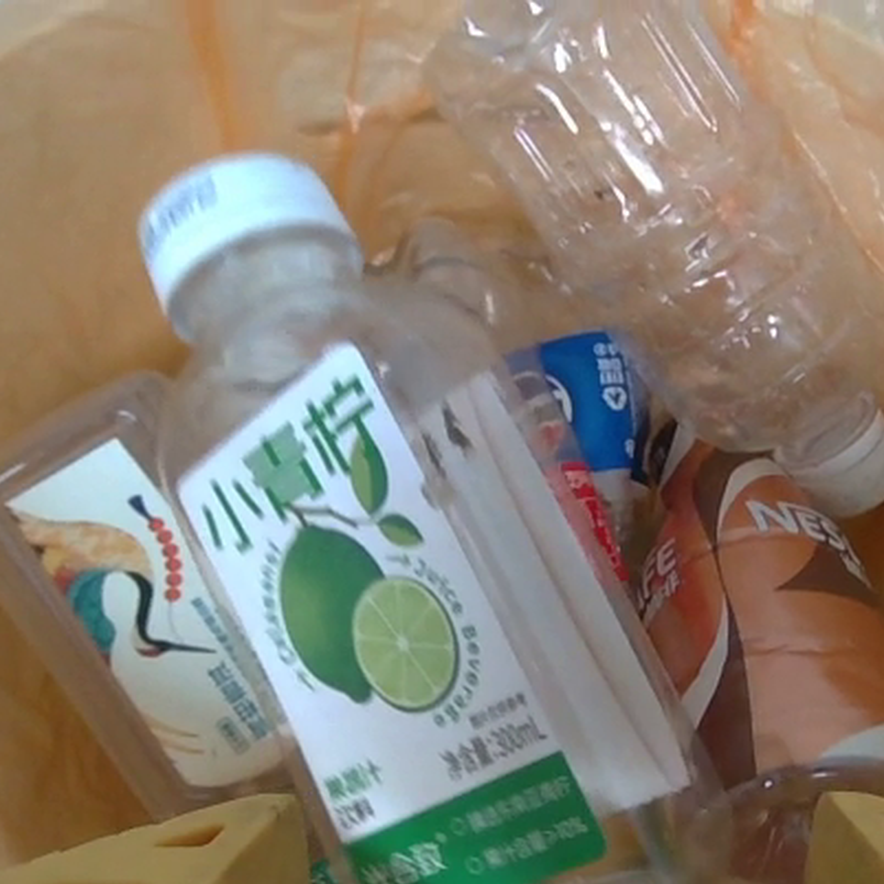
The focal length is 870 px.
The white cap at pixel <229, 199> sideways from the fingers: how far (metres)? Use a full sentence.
With respect to the gripper tips, the lateral displacement of the white cap at pixel <229, 199> is 0.061 metres left.
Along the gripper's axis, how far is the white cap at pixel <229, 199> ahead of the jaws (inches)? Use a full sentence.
Ignoring sideways offset, the white cap at pixel <229, 199> is ahead of the fingertips along the tool axis by 3.9 inches.
